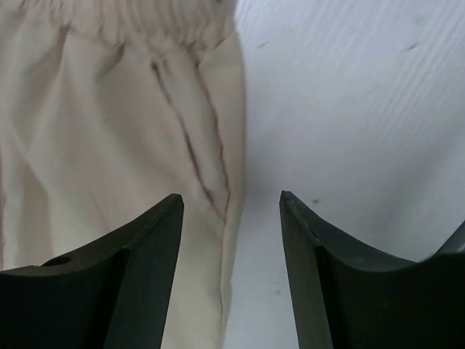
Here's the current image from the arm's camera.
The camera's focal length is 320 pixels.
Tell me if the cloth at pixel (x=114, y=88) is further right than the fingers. No
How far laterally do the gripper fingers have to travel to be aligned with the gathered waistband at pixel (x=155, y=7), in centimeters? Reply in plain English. Centering the tool tip on the gathered waistband at pixel (x=155, y=7) calls for a sideways translation of 4.4 centimeters left.
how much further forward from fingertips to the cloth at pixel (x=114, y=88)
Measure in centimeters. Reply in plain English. For the fingertips to be even with the cloth at pixel (x=114, y=88), the arm must advance 8.6 centimeters.
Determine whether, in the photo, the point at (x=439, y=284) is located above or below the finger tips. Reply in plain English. In the photo, the point at (x=439, y=284) is below the finger tips.
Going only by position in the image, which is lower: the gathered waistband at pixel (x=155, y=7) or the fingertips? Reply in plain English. The fingertips are lower in the image.
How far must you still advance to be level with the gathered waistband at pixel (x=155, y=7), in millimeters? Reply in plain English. Along the tool axis, the gathered waistband at pixel (x=155, y=7) sits beyond the tool tip by 101 millimeters.
